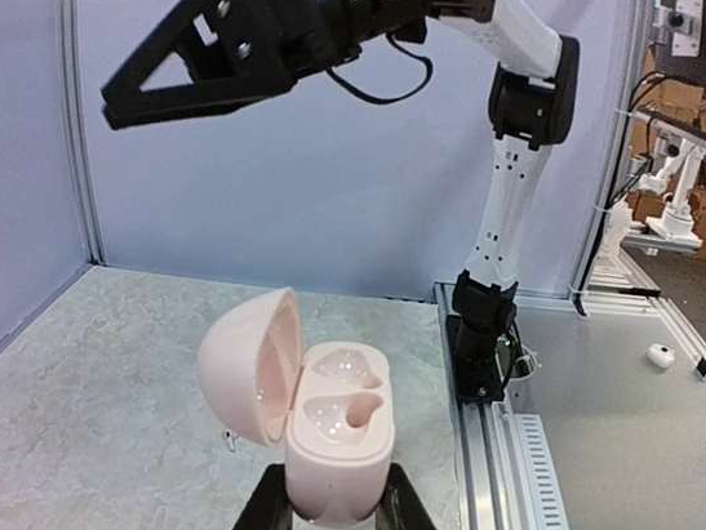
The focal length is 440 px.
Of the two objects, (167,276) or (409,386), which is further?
(167,276)

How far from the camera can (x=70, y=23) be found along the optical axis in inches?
24.79

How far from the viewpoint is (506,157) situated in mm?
486

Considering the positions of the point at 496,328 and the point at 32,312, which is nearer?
the point at 496,328

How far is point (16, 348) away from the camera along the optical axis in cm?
56.1

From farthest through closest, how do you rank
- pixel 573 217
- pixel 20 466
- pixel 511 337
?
pixel 573 217
pixel 511 337
pixel 20 466

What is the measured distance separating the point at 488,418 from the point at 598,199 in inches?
18.00

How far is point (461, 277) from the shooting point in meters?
0.586

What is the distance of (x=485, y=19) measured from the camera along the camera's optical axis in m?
0.283

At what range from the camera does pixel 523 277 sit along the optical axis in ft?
2.686

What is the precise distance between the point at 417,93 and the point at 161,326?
0.567 meters

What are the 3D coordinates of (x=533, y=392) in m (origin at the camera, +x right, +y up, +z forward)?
(0.265, -0.186, 0.588)

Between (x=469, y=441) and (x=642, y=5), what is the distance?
0.746 meters

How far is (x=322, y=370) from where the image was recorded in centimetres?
9.1

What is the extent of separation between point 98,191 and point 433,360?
0.735m

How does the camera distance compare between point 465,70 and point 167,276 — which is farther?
point 167,276

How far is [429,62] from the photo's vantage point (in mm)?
648

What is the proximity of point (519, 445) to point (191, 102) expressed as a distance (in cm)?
52.7

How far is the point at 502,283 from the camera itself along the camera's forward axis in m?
0.554

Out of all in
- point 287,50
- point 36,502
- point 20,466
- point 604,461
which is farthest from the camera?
point 604,461

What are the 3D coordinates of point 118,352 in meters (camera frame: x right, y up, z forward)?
(-0.356, -0.136, 0.595)

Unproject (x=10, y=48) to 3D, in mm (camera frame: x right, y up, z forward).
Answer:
(-568, 363, 515)

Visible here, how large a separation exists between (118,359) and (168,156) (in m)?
0.390
